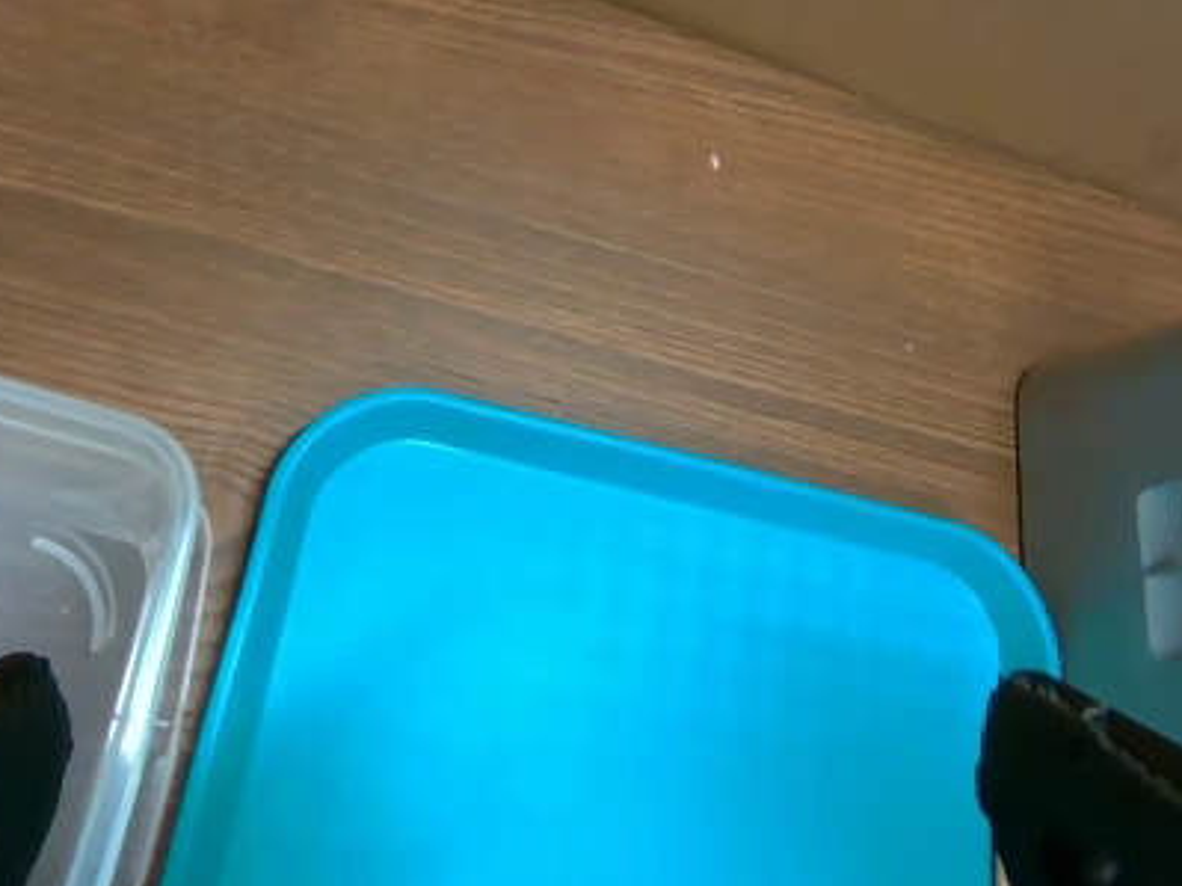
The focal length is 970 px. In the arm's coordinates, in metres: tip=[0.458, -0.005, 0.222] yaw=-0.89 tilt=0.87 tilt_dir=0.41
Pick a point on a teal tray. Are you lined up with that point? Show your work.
Teal tray: at (614, 662)
Going straight down, the gripper lands at: (295, 725)
Offset right in the picture ≈ 0.106 m
Offset up in the picture ≈ 0.022 m
Picture right, in the arm's axes = (cos(yaw), sin(yaw)) = (cos(-0.89), sin(-0.89)) = (0.629, -0.777)
Picture up, in the arm's axes = (-sin(yaw), cos(yaw)) = (0.777, 0.629)
Move = offset right * picture right + offset up * picture up = 0.106 * (0.629, -0.777) + 0.022 * (0.777, 0.629) = (0.084, -0.069) m
New position = tip + move = (0.458, -0.005) + (0.084, -0.069) = (0.542, -0.074) m
Distance to move = sqrt(0.084^2 + (-0.069)^2) = 0.109 m
Lined up (within 0.02 m)? 0.109 >= 0.02, so no
